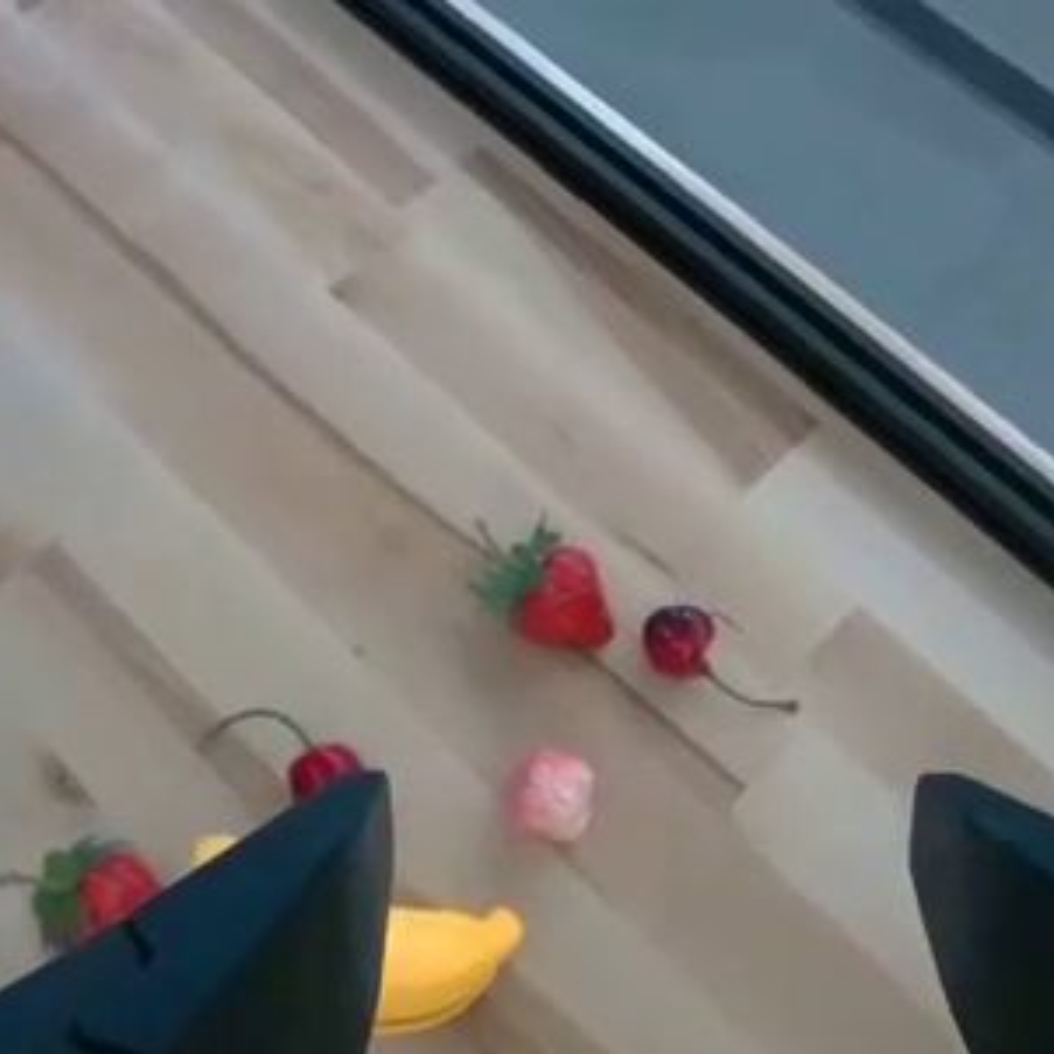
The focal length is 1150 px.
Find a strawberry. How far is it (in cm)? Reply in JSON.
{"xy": [537, 590], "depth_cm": 35.2}
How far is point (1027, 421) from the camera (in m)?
1.47
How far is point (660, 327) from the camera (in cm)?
42.0
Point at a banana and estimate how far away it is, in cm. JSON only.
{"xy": [453, 947], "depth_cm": 31.7}
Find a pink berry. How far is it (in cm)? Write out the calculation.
Position in the image: (555, 782)
Edges: (548, 836), (556, 749)
Size in the image = √((556 - 548)² + (836 - 749)²) = 87 px
Real size ≈ 2.6 cm
Distance from the camera = focal length × real size / size in the image = 1150 × 2.6 / 87 = 34.4 cm
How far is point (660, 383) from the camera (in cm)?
41.2
